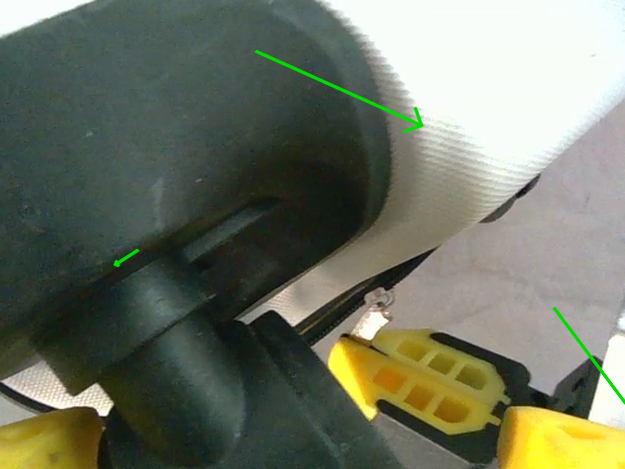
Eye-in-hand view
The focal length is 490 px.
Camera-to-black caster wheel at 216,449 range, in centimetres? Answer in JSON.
{"estimate_cm": 6.9}
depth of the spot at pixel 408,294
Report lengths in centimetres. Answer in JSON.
{"estimate_cm": 33.2}
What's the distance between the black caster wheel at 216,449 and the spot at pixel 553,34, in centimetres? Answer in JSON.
{"estimate_cm": 8.8}
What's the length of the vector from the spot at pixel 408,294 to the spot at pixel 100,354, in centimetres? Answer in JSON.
{"estimate_cm": 28.6}
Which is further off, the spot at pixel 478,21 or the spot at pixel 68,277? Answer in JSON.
{"estimate": "spot at pixel 478,21"}
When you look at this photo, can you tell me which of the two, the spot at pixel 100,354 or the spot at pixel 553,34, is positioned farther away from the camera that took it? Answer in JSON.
{"estimate": "spot at pixel 553,34"}
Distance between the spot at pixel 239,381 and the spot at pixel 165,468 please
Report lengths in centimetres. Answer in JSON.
{"estimate_cm": 1.6}
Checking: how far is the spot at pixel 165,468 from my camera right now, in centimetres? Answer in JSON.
{"estimate_cm": 6.9}
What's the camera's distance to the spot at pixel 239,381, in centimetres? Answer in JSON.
{"estimate_cm": 7.4}
